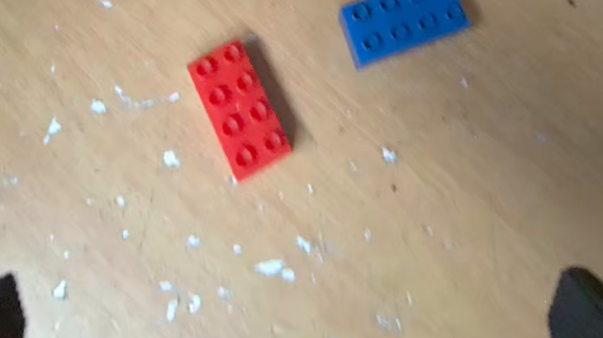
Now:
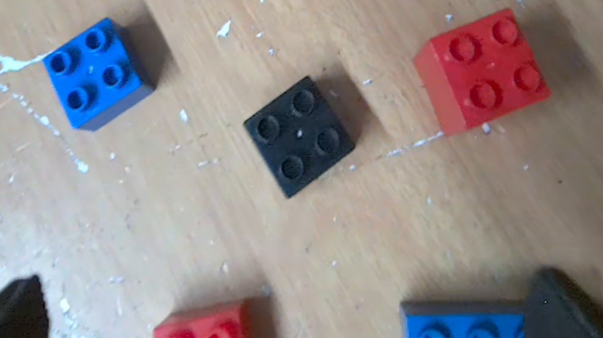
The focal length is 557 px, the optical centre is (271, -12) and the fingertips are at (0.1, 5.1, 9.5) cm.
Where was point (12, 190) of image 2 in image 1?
[59, 33]
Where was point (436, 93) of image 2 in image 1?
out of view
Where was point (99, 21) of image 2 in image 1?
out of view
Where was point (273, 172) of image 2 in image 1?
out of view
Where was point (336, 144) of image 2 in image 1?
out of view
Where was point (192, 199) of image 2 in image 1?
[190, 1]
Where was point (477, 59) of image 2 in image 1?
out of view
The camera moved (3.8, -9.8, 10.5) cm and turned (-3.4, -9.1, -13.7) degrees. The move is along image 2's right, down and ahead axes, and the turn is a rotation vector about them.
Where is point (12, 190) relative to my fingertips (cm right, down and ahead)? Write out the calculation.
Match in image 1: (59, 33)
Lens distortion: small
With the camera's turn undone = (59, 33) rotated by (3.4, 9.1, 13.7) degrees = (154, -40)
Shift in y = -40 - 190 = -230 px
Pixels from centre = -40 - (-12) = -28 px
Depth = (focal length * move down - pixels from centre * move ahead) / shift = (557 * (-9.8) - (-28) * 10.5) / (-230) = (-5458.6 - (-294)) / (-230) = -5164.6 / (-230) = 22.5 cm
Right of the camera: about -10.5 cm
Down from the camera: about 7.7 cm
From the fingertips = (right, down, depth) - fingertips = (-10.5, 7.7, 22.5) - (0.1, 5.1, 9.5) = (-10.6, 2.6, 13.0) cm
Would closing now pinch that exact spot? no
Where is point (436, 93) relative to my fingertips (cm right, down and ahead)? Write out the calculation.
Match in image 1: out of view, so can't triangulate
Depth by eye: about 20.9 cm
Right of the camera: about 6.2 cm
Down from the camera: about 3.7 cm
From the fingertips = (right, down, depth) - fingertips = (6.2, 3.7, 20.9) - (0.1, 5.1, 9.5) = (6.1, -1.4, 11.4) cm
Would closing now pinch that exact spot? no
